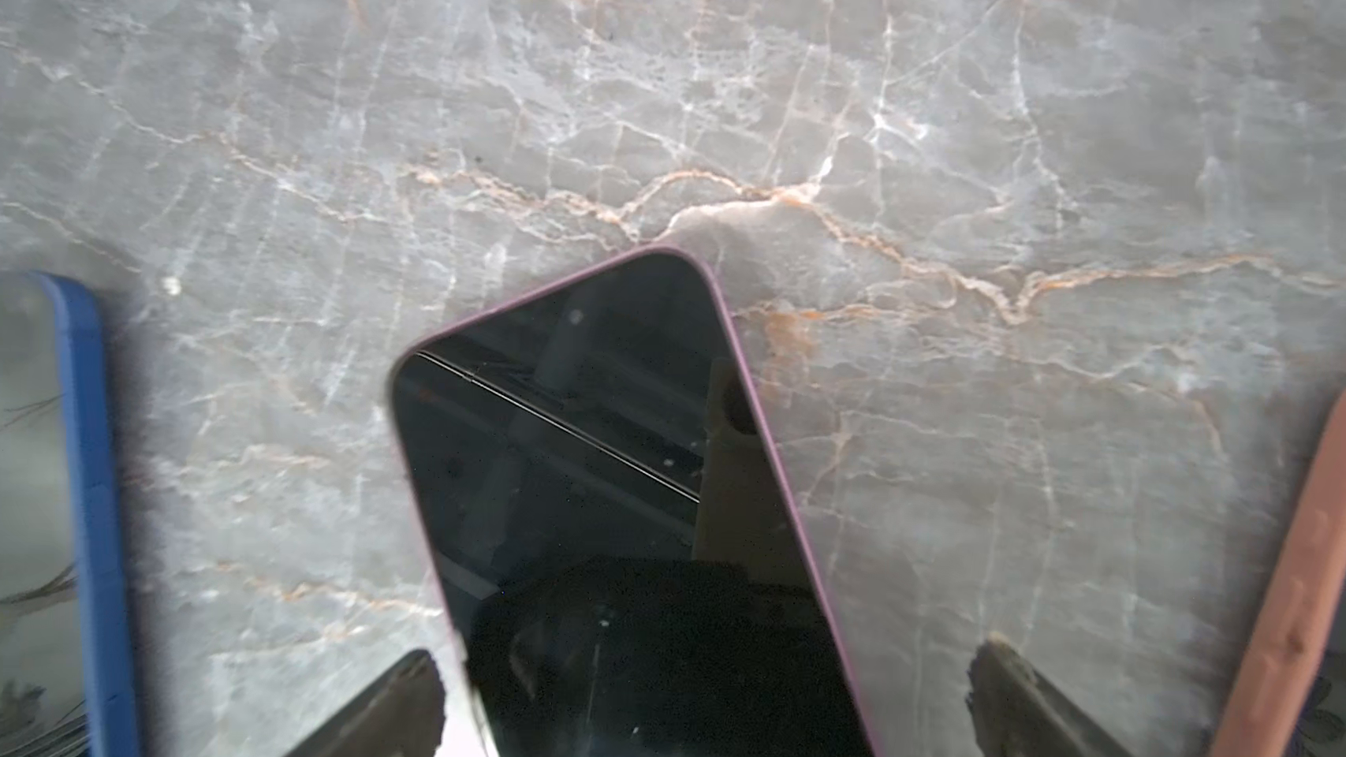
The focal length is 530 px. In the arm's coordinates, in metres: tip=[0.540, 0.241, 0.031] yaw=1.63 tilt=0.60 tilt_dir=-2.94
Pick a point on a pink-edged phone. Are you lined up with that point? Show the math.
Pink-edged phone: at (624, 564)
Spot straight below the gripper: (701, 667)
Offset right in the image ≈ -0.015 m
Offset up in the image ≈ 0.017 m
Image right, in the arm's axes = (cos(yaw), sin(yaw)) = (cos(1.63), sin(1.63)) = (-0.059, 0.998)
Image up, in the arm's axes = (-sin(yaw), cos(yaw)) = (-0.998, -0.059)
Move = offset right × image right + offset up × image up = -0.015 × (-0.059, 0.998) + 0.017 × (-0.998, -0.059) = (-0.016, -0.016) m
New position = tip + move = (0.540, 0.241) + (-0.016, -0.016) = (0.524, 0.225) m
Distance to move = √((-0.016)² + (-0.016)²) = 0.023 m
Lined up (within 0.02 m)? 0.023 ≥ 0.02, so no
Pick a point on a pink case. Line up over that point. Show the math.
Pink case: at (1291, 630)
Spot straight below the gripper: (701, 667)
Offset right in the image ≈ 0.104 m
Offset up in the image ≈ 0.008 m
Image right, in the arm's axes = (cos(yaw), sin(yaw)) = (cos(1.63), sin(1.63)) = (-0.059, 0.998)
Image up, in the arm's axes = (-sin(yaw), cos(yaw)) = (-0.998, -0.059)
Move = offset right × image right + offset up × image up = 0.104 × (-0.059, 0.998) + 0.008 × (-0.998, -0.059) = (-0.014, 0.103) m
New position = tip + move = (0.540, 0.241) + (-0.014, 0.103) = (0.526, 0.344) m
Distance to move = √((-0.014)² + 0.103²) = 0.104 m
Lined up before moving (within 0.02 m)? 0.104 ≥ 0.02, so no
